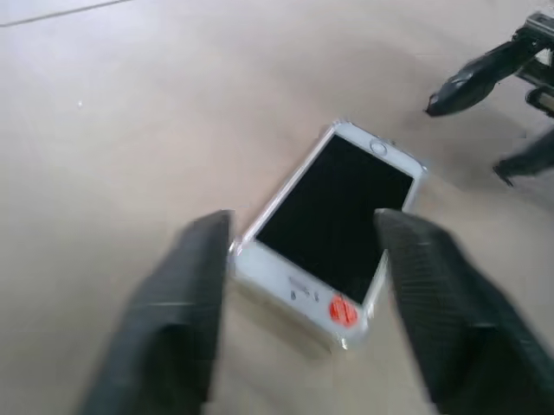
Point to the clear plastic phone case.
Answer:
(346, 341)

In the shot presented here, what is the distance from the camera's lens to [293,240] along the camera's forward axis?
0.137 m

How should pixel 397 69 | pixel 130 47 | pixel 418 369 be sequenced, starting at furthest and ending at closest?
1. pixel 397 69
2. pixel 130 47
3. pixel 418 369

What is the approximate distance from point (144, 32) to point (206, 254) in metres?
0.169

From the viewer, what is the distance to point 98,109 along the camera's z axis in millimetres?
153

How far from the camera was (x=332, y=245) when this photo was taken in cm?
14.0

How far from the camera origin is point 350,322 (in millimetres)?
122

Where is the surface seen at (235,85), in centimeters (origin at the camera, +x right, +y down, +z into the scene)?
(-2.3, -6.9, 18.8)

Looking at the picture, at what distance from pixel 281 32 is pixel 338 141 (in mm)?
107

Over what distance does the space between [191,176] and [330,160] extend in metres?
0.069

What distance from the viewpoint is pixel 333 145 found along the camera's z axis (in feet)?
0.583

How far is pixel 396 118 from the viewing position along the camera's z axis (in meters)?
0.209

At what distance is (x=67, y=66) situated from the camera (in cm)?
16.6

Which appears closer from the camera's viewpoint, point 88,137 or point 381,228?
point 381,228

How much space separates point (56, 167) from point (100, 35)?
0.327 ft

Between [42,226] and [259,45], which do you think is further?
[259,45]

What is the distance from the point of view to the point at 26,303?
99mm

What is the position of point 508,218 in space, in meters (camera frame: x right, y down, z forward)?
(0.126, 0.005, 0.184)
